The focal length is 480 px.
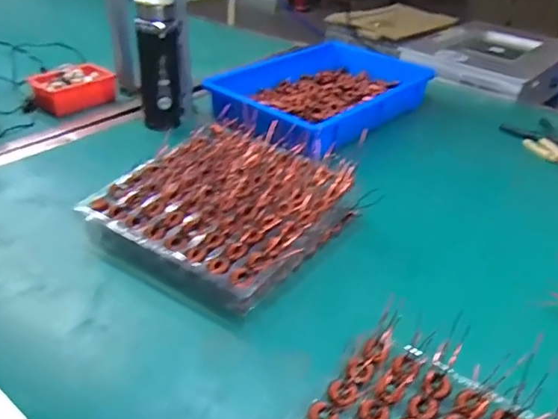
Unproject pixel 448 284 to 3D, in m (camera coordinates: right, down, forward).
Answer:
(0.208, 0.093, 0.585)

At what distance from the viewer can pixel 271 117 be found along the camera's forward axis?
0.774 metres

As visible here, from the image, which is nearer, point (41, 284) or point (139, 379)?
point (139, 379)

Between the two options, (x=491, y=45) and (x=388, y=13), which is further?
(x=388, y=13)

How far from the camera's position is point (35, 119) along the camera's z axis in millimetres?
984

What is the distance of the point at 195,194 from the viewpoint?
649mm

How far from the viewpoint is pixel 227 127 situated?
0.782 m

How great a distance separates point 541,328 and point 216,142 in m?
0.506

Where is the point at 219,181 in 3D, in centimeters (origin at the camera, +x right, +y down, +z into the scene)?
(-8.3, -3.7, 67.5)

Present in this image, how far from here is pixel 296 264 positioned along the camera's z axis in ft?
1.961

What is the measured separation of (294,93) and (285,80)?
0.083 meters

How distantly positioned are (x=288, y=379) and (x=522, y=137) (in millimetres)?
759

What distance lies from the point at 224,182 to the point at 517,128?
0.675 meters

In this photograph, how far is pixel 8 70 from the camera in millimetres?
1094

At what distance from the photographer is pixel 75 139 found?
923mm

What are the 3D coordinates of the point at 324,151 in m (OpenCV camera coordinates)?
(0.067, -0.085, 0.723)

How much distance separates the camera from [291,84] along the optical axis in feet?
3.677

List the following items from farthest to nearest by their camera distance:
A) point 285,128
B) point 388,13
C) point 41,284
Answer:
1. point 388,13
2. point 285,128
3. point 41,284

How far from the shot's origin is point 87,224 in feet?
2.137

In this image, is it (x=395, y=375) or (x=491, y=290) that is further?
(x=491, y=290)

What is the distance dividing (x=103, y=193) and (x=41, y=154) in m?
0.264

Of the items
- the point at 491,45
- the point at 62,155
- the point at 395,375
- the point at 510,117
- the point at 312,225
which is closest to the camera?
the point at 395,375

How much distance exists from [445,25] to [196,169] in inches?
50.33
